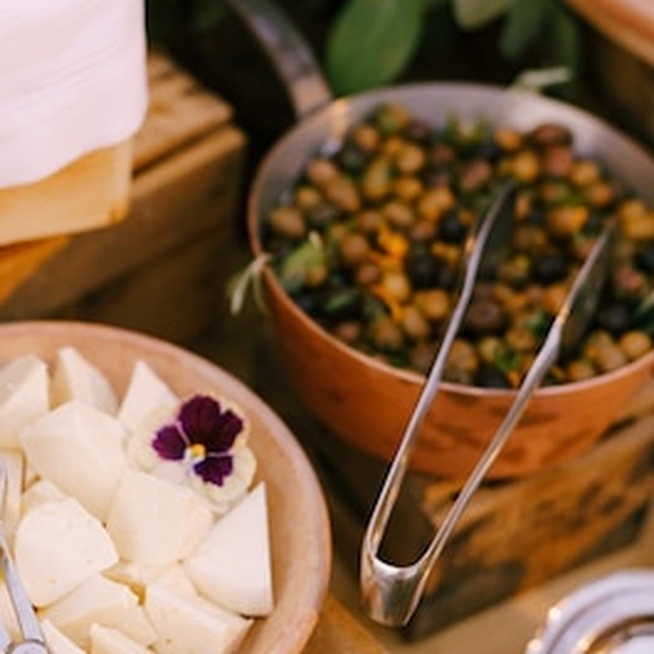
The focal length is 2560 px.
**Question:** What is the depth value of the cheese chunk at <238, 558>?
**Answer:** 93.7 centimetres

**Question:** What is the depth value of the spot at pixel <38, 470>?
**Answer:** 96.5 centimetres

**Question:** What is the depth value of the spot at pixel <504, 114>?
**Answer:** 115.5 centimetres

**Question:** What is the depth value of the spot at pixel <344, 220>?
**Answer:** 109.5 centimetres

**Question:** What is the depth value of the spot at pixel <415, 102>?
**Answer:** 115.5 centimetres

